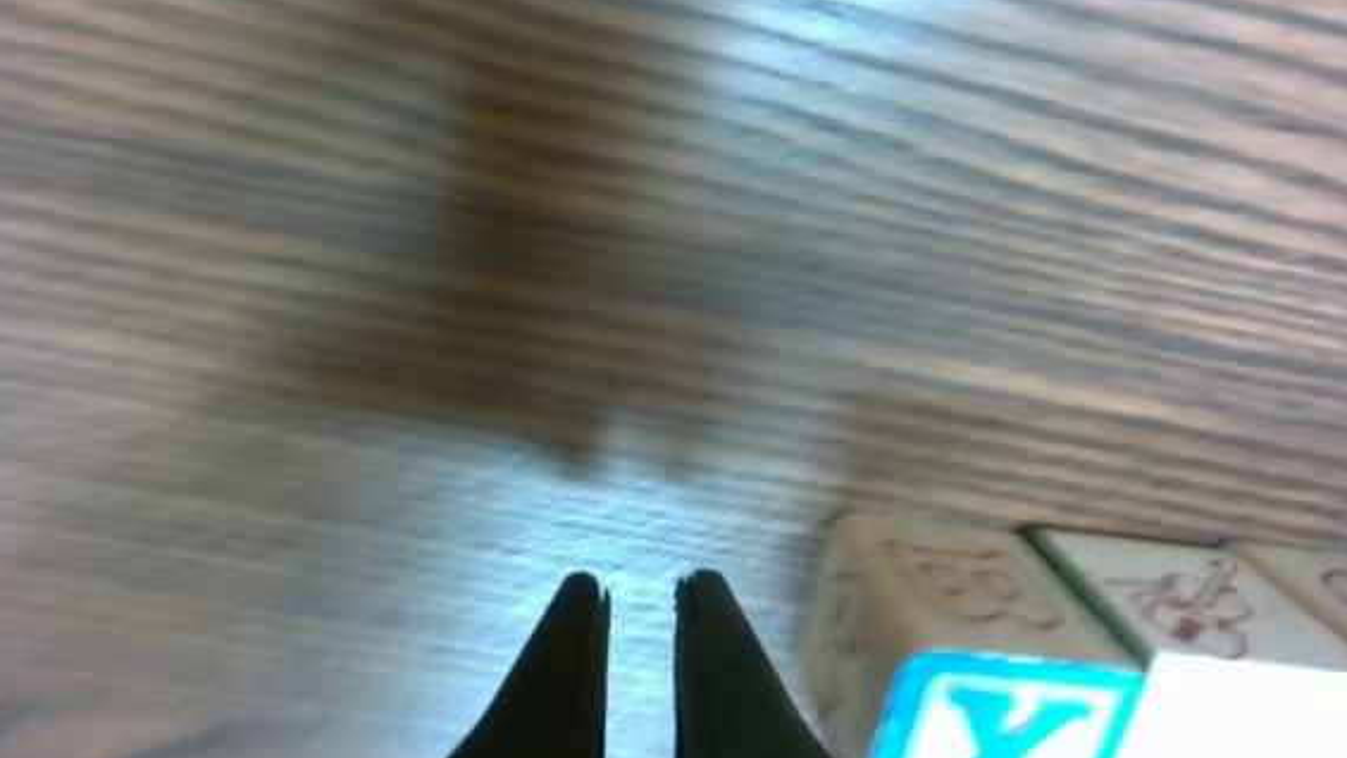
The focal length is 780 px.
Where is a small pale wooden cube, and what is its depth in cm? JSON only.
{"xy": [930, 585], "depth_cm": 10.0}
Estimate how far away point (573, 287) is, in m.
0.104
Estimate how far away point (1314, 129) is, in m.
0.100
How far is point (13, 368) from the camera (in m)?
0.105
